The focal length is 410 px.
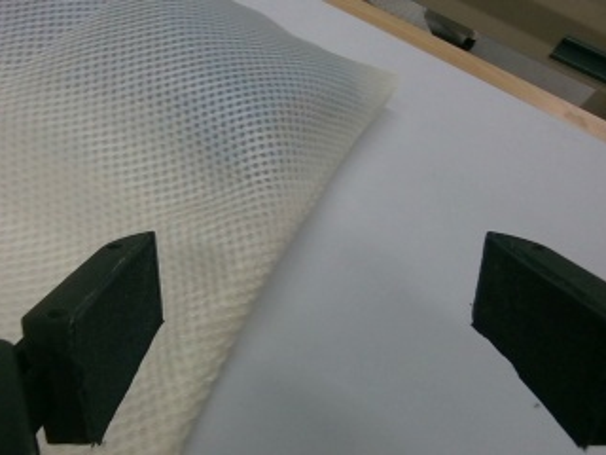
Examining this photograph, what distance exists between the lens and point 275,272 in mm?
169

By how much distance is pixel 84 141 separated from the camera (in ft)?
0.55

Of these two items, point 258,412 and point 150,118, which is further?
point 150,118

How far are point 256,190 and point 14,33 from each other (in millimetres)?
133

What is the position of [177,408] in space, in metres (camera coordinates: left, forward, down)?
(0.039, 0.125, 0.056)

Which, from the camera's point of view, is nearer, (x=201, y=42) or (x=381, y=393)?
(x=381, y=393)

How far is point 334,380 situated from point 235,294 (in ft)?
0.15

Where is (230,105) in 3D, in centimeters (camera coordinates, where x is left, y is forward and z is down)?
(3.3, 18.4, -5.5)

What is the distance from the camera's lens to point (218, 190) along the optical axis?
169mm

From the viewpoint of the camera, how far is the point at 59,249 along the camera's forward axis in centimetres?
14.5

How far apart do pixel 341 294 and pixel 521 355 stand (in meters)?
0.09

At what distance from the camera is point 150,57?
186 mm

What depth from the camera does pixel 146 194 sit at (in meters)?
0.16

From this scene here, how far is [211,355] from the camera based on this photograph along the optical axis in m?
0.14

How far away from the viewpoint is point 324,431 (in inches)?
5.39

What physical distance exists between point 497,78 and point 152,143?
0.31 m

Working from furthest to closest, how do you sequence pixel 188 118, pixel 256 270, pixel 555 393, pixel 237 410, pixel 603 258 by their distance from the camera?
pixel 603 258
pixel 188 118
pixel 256 270
pixel 237 410
pixel 555 393
